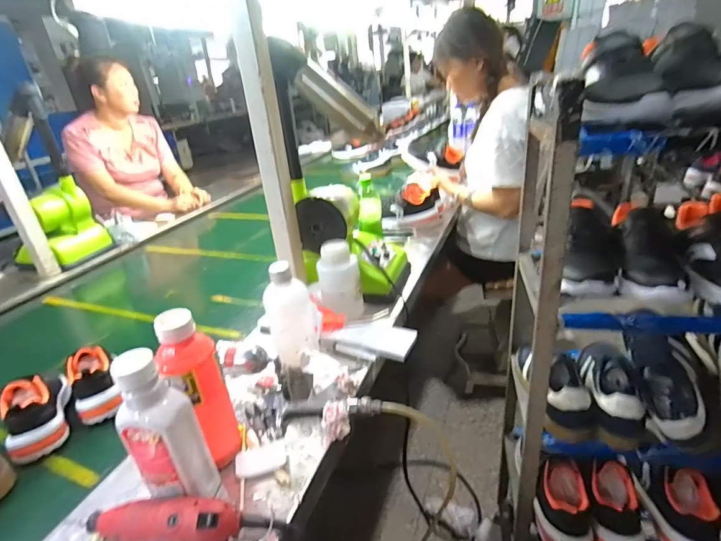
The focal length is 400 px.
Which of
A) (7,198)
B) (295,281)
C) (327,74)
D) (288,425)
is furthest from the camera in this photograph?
(7,198)

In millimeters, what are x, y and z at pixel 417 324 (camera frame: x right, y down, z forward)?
(253, 239, 1769)

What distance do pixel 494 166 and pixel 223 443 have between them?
1.03 meters

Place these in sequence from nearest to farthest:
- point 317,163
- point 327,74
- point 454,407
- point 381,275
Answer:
1. point 327,74
2. point 381,275
3. point 454,407
4. point 317,163

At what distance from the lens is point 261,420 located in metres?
0.60

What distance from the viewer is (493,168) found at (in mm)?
1199

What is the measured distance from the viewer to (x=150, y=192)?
1984mm

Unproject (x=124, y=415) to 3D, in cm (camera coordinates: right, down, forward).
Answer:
(-25.0, 15.3, 42.6)

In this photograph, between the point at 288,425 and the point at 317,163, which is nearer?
the point at 288,425

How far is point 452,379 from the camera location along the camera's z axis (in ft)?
5.59

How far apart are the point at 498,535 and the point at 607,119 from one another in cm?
112.3

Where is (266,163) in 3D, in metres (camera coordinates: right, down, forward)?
(-0.175, -0.199, 0.748)

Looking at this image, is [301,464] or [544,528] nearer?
[301,464]

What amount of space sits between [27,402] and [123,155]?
151.9cm

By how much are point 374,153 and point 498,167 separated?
3.494 ft

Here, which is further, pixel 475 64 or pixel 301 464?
pixel 475 64

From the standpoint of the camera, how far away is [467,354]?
1.93 meters

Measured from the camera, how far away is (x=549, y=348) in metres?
0.61

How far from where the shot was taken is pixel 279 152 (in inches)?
29.47

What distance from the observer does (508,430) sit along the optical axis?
1006 millimetres

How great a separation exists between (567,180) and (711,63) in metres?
0.29

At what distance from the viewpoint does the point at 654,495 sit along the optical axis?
78.5 cm

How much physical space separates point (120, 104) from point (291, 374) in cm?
174.4
